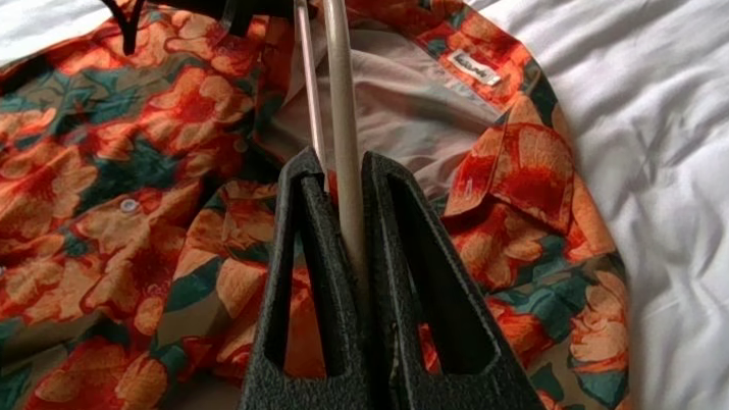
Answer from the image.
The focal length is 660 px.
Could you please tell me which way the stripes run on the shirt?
It has a floral print, not stripes.

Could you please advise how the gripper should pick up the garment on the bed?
Gently pinch a fold of fabric.

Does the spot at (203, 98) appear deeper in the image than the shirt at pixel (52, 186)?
yep

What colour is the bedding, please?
White.

